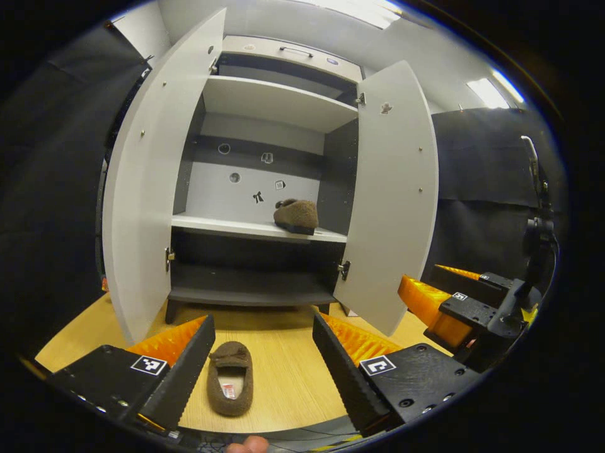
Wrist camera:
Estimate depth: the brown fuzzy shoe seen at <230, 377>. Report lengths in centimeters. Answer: Approx. 25.1 cm
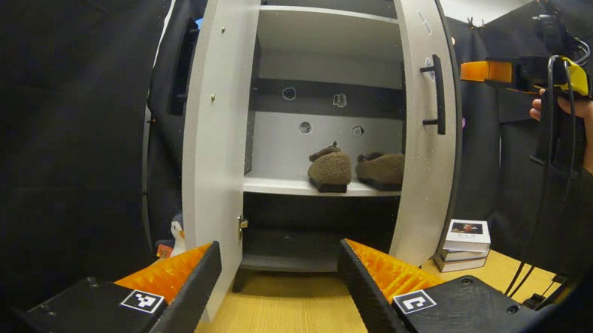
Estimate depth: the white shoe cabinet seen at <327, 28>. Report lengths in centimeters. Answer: Approx. 51.7 cm
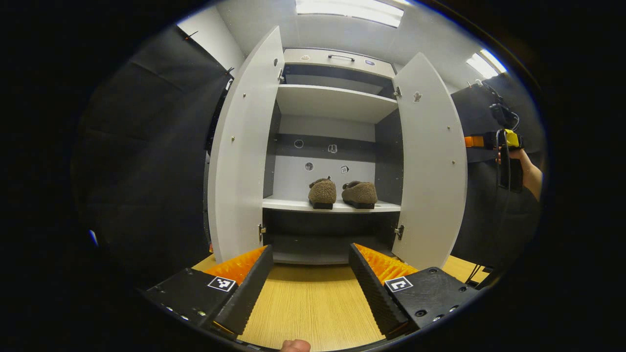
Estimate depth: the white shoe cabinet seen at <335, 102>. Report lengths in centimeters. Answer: Approx. 55.8 cm
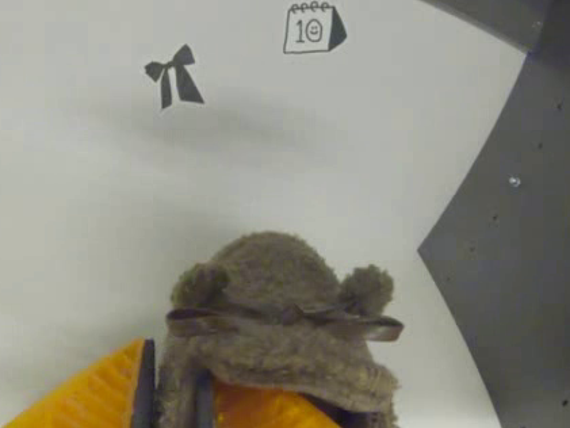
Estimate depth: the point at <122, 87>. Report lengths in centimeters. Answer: Approx. 25.7 cm
